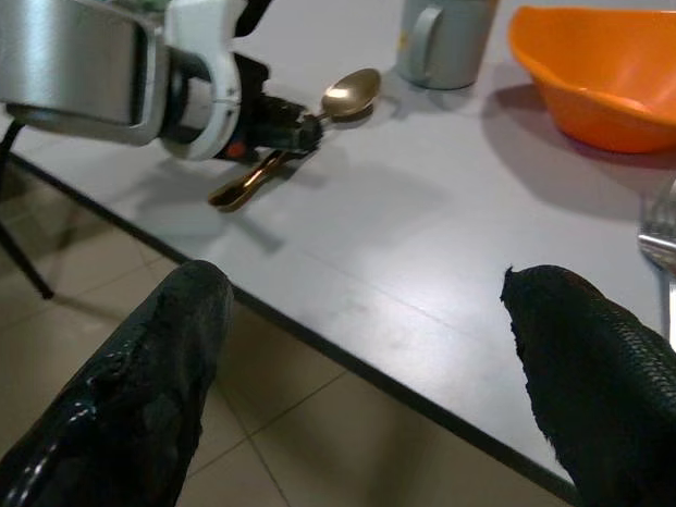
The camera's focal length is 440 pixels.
The distance between the lens and the point at [166, 31] is 24.2cm.
The distance between the lens and the point at [451, 224] is 27.4cm.
The distance between the lens and the point at [39, 159] is 31.1cm.
